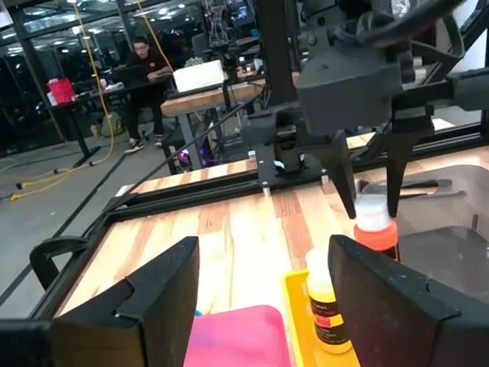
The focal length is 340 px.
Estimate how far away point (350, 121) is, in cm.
19.2
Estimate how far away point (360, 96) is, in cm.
18.3
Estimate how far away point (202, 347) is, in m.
0.32
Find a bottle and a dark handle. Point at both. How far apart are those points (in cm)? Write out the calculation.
Bottle: at (331, 327), depth ≈ 29.5 cm
Dark handle: at (54, 247), depth ≈ 55.8 cm
Gap in the image plane ≈ 38.5 cm
Depth gap = 55.8 - 29.5 = 26.3 cm
Total distance = √(gap in the image plane² + depth gap²) = √(38.5² + 26.3²) = 46.6 cm
